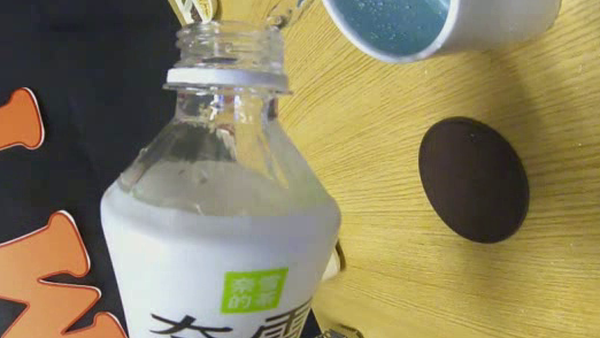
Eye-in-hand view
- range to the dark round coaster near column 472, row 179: 22 cm
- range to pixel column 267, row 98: 9 cm
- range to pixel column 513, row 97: 18 cm
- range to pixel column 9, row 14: 60 cm
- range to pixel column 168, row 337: 8 cm
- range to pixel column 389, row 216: 33 cm
